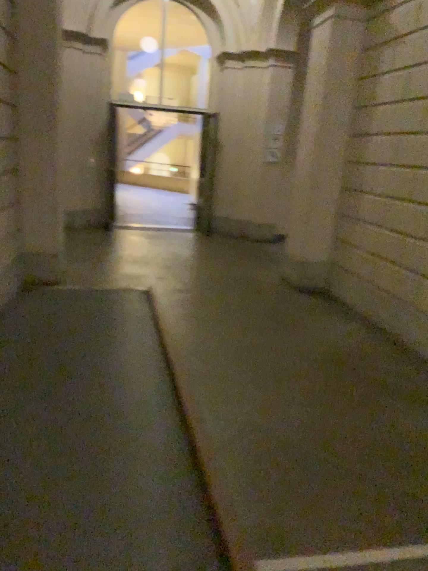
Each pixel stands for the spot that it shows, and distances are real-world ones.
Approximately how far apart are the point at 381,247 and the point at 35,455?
3608 mm

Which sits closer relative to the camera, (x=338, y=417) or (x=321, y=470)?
(x=321, y=470)

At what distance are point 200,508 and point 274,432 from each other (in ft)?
3.81

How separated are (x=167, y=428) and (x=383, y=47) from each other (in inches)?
165

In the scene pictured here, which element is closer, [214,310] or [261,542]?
[261,542]

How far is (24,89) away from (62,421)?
3.39 metres

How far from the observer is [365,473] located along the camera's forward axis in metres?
2.38

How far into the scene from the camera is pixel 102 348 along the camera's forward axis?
10.2ft

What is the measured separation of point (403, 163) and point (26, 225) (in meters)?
3.52

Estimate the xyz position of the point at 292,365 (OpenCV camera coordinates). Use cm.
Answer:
(58, 64, 353)

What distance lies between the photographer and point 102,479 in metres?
1.69

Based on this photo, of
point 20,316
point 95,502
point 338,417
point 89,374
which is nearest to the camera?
point 95,502

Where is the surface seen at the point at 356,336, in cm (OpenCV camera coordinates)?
(127, 51, 423)

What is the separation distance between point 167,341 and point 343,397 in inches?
51.8

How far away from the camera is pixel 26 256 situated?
4695 millimetres

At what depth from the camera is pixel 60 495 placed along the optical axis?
62.8 inches

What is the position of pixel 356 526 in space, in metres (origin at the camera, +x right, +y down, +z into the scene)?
(0.60, 1.04, 2.02)

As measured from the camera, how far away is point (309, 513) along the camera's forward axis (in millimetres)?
2076

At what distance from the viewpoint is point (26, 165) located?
4.49 m

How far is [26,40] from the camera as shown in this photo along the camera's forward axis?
4297 mm

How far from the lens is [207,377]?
325 cm

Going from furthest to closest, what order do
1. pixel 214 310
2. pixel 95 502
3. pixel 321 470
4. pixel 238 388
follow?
1. pixel 214 310
2. pixel 238 388
3. pixel 321 470
4. pixel 95 502

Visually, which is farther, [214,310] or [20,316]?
[214,310]
